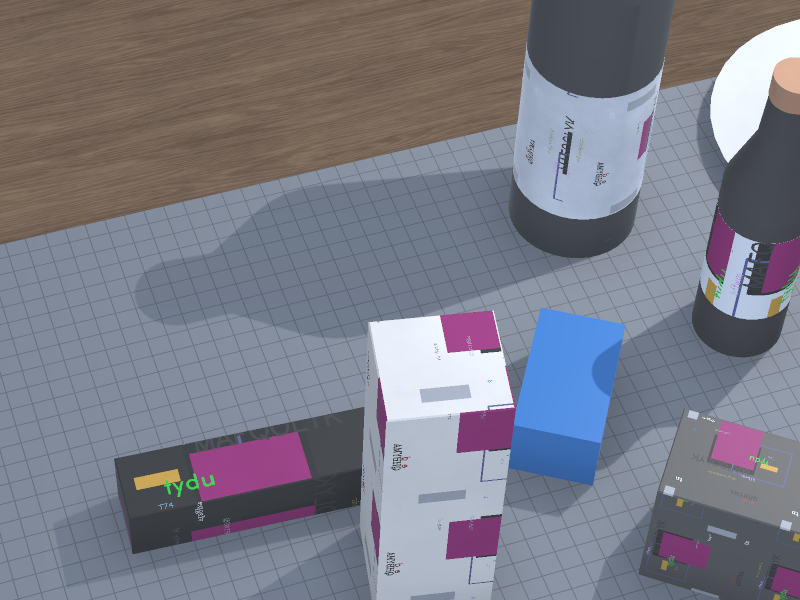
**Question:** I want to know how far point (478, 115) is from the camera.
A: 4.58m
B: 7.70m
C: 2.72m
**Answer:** C

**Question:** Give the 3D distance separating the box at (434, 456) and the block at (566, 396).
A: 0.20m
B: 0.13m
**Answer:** A

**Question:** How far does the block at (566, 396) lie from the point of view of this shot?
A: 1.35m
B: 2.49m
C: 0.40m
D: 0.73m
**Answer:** A

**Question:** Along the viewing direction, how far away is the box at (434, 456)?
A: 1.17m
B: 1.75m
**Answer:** A

